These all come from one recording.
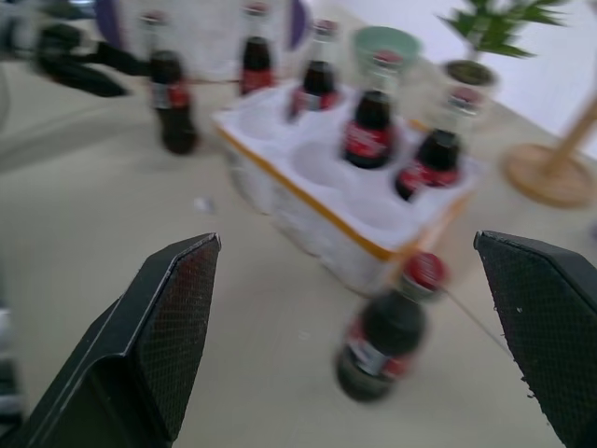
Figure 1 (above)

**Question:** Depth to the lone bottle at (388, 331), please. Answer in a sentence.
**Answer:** From the lens, the lone bottle at (388, 331) is about 9.4 inches away.

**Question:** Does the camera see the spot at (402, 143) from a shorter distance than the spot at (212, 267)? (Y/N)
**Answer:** N

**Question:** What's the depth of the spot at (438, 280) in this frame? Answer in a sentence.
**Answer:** The camera sees the spot at (438, 280) at a depth of 8.1 inches.

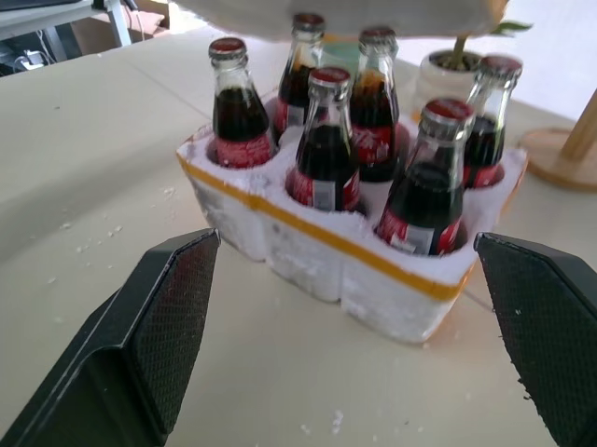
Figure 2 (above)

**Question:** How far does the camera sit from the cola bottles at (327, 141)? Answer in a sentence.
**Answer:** The distance between the lens and the cola bottles at (327, 141) is 9.9 inches.

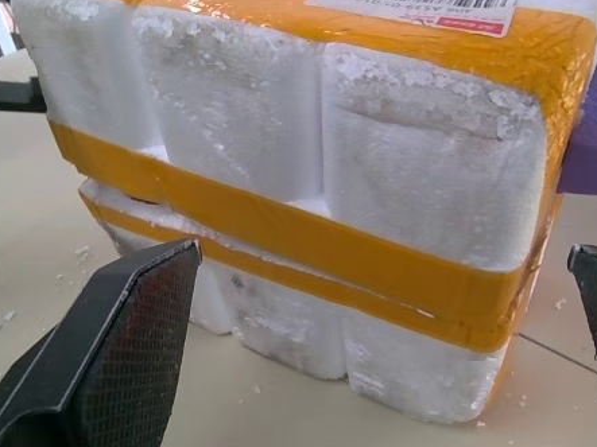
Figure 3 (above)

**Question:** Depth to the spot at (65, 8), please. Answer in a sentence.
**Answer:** Along the camera's viewing axis, the spot at (65, 8) is 8.1 inches out.

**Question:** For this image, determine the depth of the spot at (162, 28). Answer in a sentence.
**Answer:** The photo places the spot at (162, 28) at a depth of 7.3 inches.

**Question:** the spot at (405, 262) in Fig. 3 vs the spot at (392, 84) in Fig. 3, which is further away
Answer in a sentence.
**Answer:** Between the spot at (405, 262) in Fig. 3 and the spot at (392, 84) in Fig. 3, the object deeper in the scene is the spot at (405, 262) in Fig. 3.

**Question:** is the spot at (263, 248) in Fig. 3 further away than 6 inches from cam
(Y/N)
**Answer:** Y

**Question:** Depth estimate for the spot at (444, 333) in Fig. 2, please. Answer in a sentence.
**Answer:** The estimated depth of the spot at (444, 333) in Fig. 2 from the camera is 11.8 inches.

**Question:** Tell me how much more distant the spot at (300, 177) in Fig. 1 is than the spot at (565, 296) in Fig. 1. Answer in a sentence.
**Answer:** The range offset of the spot at (300, 177) in Fig. 1 beyond the spot at (565, 296) in Fig. 1 is 11.4 inches.

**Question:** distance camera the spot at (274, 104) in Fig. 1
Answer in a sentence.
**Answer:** The camera sees the spot at (274, 104) in Fig. 1 at a depth of 17.6 inches.

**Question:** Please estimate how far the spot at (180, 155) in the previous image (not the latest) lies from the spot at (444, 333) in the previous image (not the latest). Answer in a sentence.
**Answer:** The spot at (180, 155) in the previous image (not the latest) and the spot at (444, 333) in the previous image (not the latest) are 10.5 inches apart.

